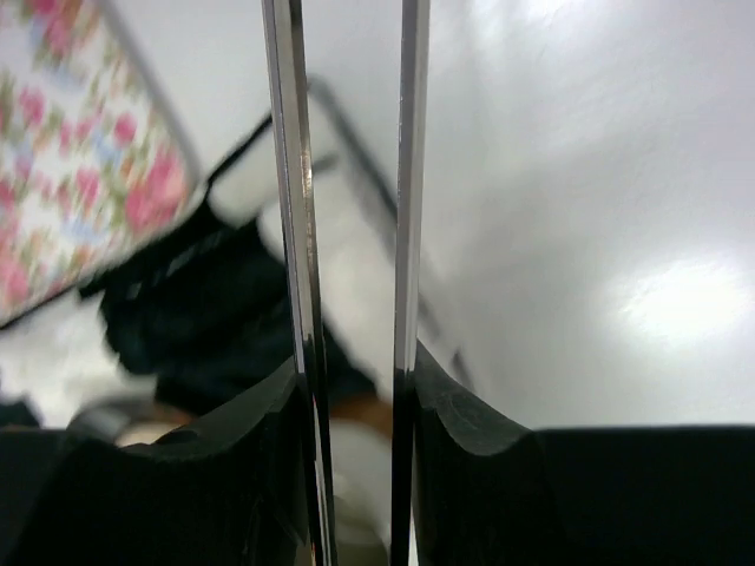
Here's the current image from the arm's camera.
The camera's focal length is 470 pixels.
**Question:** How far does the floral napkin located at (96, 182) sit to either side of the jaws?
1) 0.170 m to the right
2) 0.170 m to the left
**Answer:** 2) 0.170 m to the left

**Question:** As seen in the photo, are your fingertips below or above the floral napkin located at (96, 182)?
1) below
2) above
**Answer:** 1) below

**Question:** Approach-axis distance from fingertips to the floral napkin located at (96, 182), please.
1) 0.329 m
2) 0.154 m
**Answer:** 2) 0.154 m

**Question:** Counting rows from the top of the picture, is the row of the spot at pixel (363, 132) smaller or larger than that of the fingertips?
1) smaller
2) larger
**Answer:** 1) smaller

